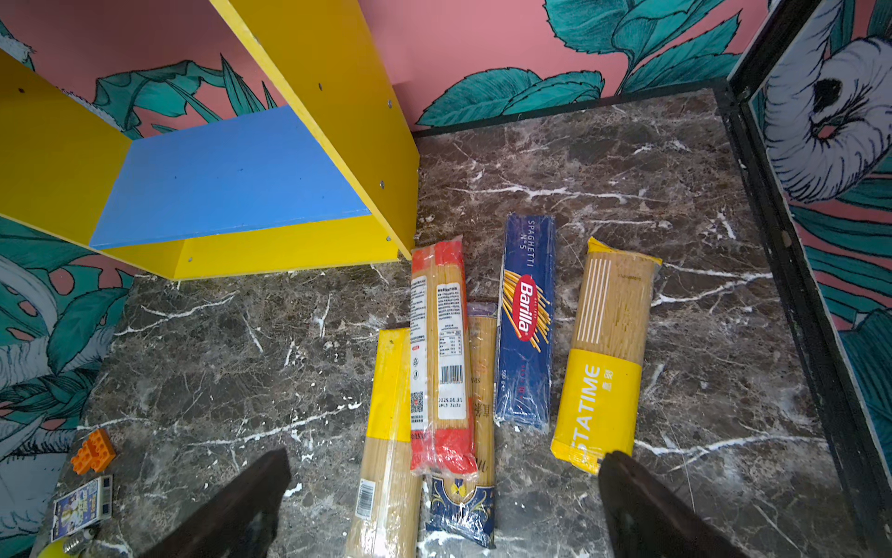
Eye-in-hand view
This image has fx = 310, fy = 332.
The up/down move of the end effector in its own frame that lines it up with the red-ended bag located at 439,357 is 16 centimetres down.
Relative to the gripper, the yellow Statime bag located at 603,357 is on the right.
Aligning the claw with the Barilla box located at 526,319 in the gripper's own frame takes 11 centimetres to the right and 12 centimetres down.
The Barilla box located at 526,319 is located 32 centimetres from the end effector's fingertips.
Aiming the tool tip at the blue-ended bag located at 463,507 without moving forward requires 3 centimetres to the right and 28 centimetres down.
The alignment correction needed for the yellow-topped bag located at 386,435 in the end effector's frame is 7 centimetres to the left and 25 centimetres down.
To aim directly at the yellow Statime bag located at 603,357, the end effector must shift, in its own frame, down.
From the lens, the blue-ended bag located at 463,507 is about 36 centimetres away.
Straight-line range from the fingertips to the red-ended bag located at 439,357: 31 centimetres.
